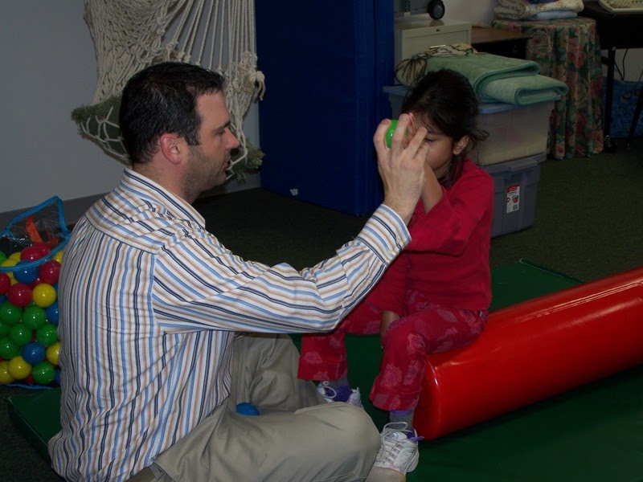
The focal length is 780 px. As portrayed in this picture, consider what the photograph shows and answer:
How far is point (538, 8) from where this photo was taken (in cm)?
439

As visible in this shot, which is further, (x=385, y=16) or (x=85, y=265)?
(x=385, y=16)

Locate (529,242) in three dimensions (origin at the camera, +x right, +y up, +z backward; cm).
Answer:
(89, -1, -331)

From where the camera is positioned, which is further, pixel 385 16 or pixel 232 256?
pixel 385 16

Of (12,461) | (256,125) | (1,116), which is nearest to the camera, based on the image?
(12,461)

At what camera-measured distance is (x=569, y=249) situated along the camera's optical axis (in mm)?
3211

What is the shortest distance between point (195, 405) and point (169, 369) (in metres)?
0.10

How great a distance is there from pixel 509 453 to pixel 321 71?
2.13 m

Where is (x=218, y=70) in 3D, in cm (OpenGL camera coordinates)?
(-37, 61, -277)

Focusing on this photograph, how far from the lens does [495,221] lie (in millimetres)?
3348

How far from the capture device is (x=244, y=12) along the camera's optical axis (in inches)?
106

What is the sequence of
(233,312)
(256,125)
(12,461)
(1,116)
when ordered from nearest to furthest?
(233,312), (12,461), (1,116), (256,125)

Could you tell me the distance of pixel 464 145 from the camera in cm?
190

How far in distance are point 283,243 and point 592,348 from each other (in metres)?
1.57

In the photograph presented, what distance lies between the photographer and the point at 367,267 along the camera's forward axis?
1.37 meters

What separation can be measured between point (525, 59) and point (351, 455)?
3.40 metres

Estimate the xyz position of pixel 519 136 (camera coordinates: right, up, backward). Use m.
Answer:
(0.85, 0.45, -3.32)

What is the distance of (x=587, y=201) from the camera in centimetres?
380

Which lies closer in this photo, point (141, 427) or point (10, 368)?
point (141, 427)

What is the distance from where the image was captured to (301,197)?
12.6ft

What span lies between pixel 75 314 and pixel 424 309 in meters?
0.85

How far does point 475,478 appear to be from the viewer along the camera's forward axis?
1735mm

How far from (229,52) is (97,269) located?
1.56 meters
